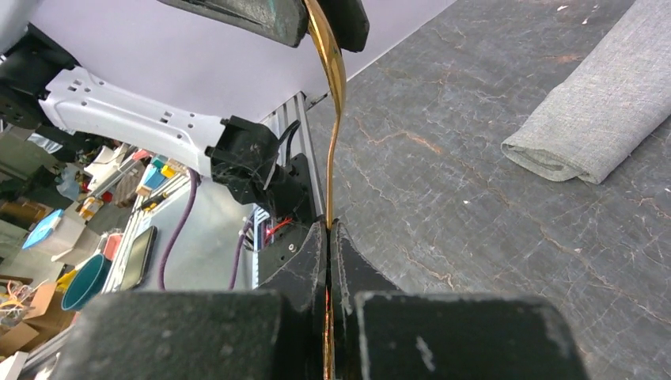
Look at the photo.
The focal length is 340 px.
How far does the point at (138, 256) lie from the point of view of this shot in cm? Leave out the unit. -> 71.2
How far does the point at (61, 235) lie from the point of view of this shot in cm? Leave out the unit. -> 234.5
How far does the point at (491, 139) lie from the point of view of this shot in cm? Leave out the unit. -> 37.2
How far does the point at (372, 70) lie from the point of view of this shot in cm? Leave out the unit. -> 60.4
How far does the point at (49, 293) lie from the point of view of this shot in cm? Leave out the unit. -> 230.9
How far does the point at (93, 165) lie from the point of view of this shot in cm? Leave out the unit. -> 126.1
